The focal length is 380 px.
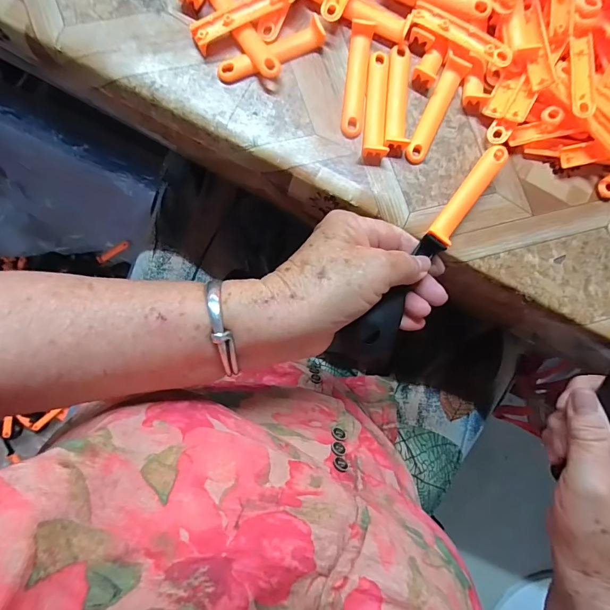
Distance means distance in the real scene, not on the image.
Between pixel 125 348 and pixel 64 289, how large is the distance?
0.042m

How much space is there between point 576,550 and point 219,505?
204mm

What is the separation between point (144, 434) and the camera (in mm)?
206

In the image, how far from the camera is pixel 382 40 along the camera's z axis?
270mm

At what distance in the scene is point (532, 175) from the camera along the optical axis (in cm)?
27.5

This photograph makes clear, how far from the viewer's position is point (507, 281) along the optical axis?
269 millimetres

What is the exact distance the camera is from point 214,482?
0.196 m

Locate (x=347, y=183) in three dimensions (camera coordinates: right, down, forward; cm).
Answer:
(2.9, -8.4, 26.2)

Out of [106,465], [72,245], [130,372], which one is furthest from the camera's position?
[72,245]

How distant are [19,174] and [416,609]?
78.1cm

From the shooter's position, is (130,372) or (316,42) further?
(316,42)

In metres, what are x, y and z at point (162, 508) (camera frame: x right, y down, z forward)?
(-0.066, 0.095, 0.178)

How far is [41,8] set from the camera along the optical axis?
249 millimetres

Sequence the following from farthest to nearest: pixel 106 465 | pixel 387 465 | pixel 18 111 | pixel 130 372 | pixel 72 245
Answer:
pixel 72 245, pixel 18 111, pixel 387 465, pixel 130 372, pixel 106 465

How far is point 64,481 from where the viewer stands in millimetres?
153

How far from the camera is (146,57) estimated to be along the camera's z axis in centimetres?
25.6

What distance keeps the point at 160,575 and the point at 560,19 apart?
1.289 ft

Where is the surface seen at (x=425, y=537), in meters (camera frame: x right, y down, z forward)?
(0.077, 0.149, 0.244)

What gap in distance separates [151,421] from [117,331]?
0.060 metres

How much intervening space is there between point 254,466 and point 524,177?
26.8cm

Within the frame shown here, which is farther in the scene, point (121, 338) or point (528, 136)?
point (528, 136)

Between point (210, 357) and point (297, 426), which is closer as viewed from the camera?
point (210, 357)

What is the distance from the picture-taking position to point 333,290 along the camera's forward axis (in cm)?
20.1
